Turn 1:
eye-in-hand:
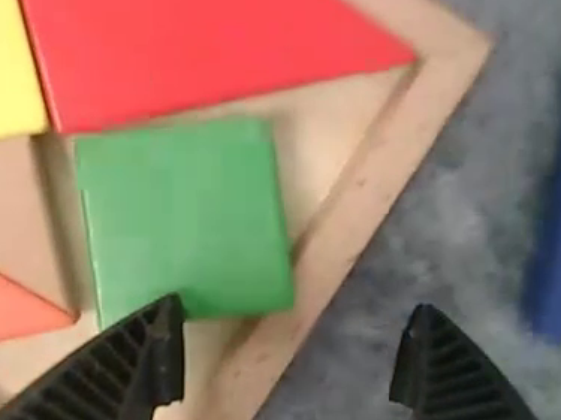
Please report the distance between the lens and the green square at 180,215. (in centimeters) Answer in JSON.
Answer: {"answer_cm": 13}
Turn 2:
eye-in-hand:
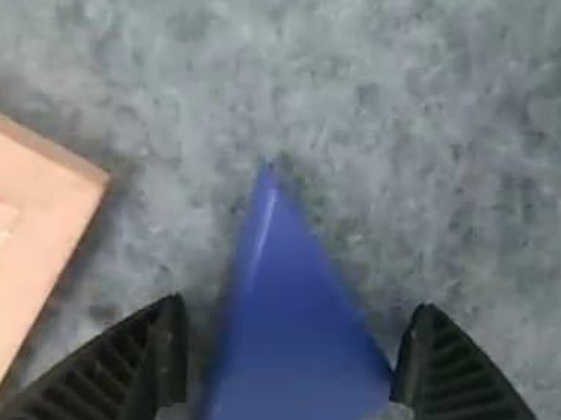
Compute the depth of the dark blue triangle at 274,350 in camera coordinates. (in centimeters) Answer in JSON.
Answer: {"answer_cm": 12}
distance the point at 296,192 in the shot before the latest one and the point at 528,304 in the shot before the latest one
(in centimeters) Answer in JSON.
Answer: {"answer_cm": 6}
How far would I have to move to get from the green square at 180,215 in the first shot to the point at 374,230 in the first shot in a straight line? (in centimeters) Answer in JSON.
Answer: {"answer_cm": 4}
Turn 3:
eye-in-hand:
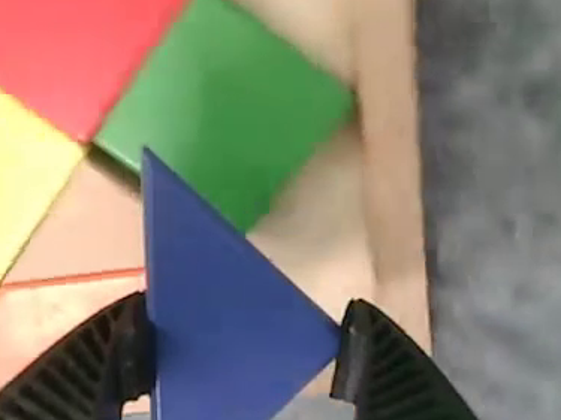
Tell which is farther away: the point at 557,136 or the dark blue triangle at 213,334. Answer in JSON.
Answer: {"answer": "point at 557,136"}
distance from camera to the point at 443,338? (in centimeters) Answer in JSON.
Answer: {"answer_cm": 16}
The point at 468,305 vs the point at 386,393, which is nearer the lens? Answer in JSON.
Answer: {"answer": "point at 386,393"}
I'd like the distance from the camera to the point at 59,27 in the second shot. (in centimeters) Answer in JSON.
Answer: {"answer_cm": 11}
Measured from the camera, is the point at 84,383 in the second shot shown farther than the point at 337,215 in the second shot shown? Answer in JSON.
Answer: {"answer": false}
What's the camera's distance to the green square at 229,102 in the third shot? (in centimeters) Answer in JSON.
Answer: {"answer_cm": 13}
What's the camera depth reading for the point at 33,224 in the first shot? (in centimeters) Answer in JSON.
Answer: {"answer_cm": 13}
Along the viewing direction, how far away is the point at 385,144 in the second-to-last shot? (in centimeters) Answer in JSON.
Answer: {"answer_cm": 12}
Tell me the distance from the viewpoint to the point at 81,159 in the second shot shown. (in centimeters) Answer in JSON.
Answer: {"answer_cm": 11}
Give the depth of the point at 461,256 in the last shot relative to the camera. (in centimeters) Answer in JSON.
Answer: {"answer_cm": 15}
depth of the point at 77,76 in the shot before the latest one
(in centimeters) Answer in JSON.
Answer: {"answer_cm": 11}
